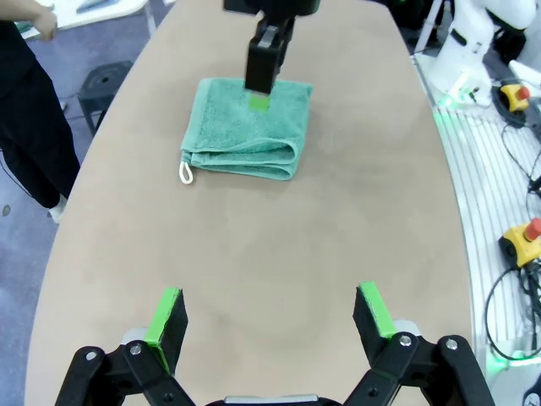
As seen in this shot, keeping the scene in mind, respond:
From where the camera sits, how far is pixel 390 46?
1.944ft

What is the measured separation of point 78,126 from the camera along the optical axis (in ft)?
5.459

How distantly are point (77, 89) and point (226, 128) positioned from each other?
6.835ft

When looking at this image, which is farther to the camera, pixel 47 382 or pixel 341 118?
pixel 341 118

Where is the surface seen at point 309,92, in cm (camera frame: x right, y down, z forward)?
(6.5, -18.3, 46.1)

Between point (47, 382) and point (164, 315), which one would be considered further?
point (47, 382)

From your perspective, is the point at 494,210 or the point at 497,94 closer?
the point at 494,210

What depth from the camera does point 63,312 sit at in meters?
0.330

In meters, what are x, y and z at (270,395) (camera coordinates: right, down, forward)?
(0.002, 0.207, 0.297)

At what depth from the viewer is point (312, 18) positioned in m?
0.638

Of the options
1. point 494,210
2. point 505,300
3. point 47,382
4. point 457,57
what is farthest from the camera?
point 457,57

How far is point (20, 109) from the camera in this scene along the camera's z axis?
65.9 cm

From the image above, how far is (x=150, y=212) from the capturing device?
1.310 feet

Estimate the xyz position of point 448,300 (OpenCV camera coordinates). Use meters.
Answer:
(0.235, 0.121, 0.342)

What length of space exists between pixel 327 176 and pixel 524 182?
24.05 inches

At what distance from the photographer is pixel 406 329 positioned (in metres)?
0.097

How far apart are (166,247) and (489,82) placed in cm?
90.0

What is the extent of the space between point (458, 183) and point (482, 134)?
219 millimetres

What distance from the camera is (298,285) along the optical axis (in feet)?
1.169

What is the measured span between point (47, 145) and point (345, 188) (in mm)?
957

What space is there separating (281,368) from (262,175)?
0.250m

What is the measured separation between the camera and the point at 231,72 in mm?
533

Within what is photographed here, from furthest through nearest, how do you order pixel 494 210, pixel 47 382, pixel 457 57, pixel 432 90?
1. pixel 432 90
2. pixel 457 57
3. pixel 494 210
4. pixel 47 382
